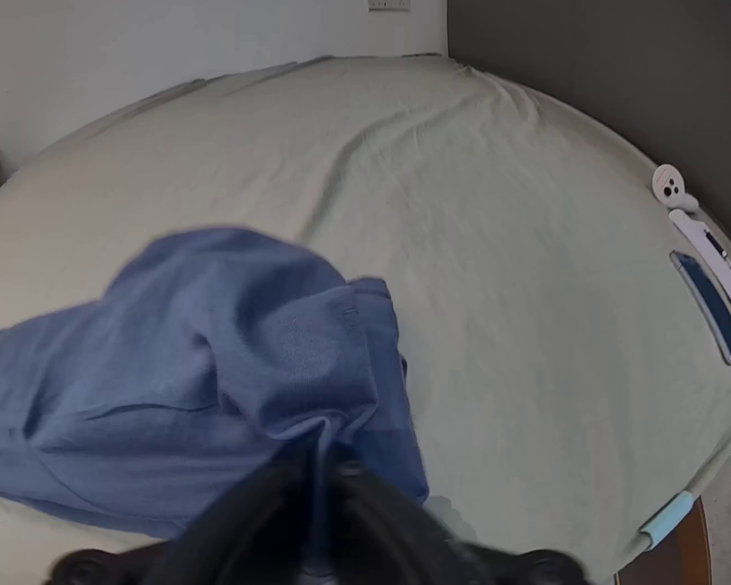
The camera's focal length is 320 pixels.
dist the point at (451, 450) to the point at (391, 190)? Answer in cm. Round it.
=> 24 cm
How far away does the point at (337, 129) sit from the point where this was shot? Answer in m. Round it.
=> 0.43 m
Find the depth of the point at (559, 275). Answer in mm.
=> 237 mm
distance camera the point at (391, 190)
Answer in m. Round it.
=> 0.31 m
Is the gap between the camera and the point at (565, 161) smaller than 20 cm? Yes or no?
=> no
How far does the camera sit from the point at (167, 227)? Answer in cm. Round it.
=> 28 cm
